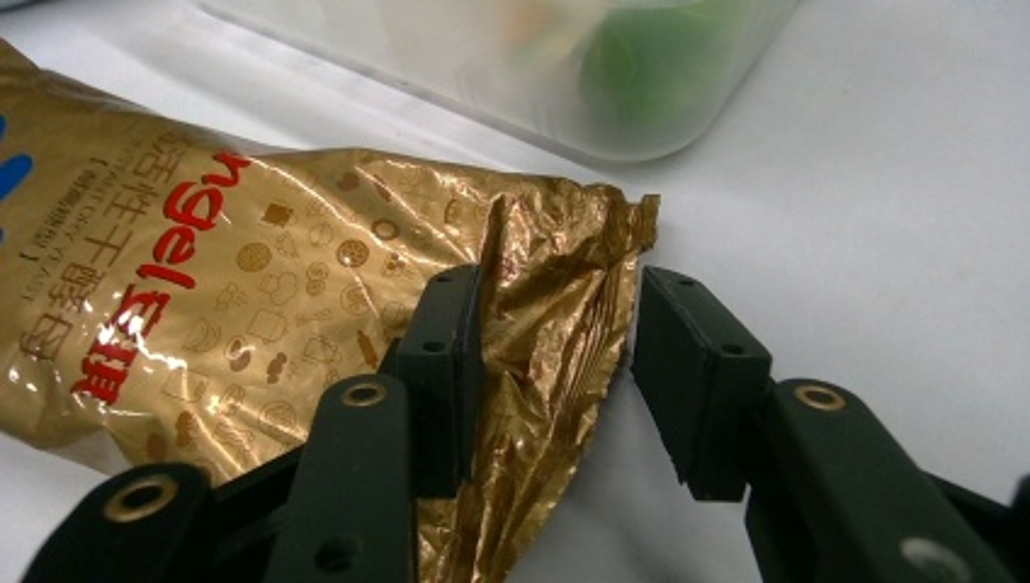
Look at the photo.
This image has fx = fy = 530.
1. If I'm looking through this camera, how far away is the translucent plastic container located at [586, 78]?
111mm
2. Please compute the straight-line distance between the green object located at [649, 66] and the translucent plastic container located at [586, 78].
15mm
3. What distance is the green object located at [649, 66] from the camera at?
101mm
